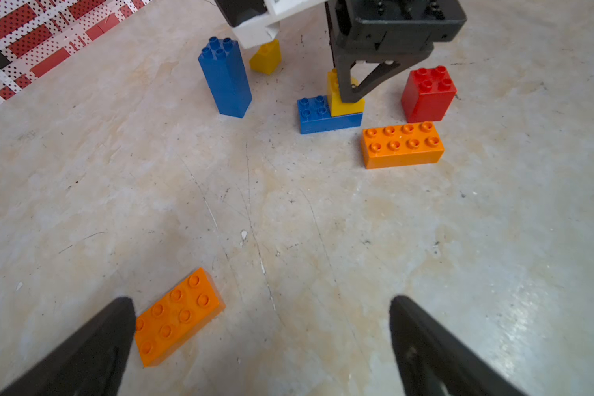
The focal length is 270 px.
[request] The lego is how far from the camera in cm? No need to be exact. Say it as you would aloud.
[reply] twenty-seven centimetres
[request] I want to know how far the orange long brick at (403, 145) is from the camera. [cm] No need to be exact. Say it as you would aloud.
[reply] twenty-four centimetres
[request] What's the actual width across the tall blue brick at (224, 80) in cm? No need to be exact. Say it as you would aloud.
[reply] four centimetres
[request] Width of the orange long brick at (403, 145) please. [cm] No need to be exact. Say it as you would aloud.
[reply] four centimetres
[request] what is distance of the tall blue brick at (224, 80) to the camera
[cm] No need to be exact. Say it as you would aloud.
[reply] twenty-eight centimetres
